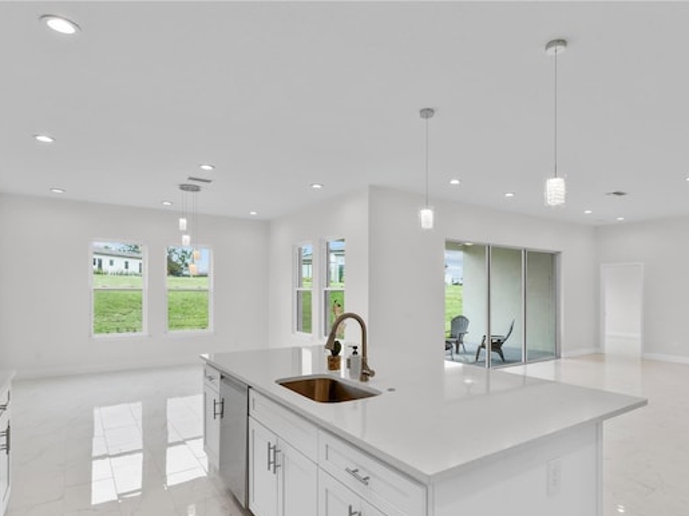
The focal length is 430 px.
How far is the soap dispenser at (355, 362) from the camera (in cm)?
245.3
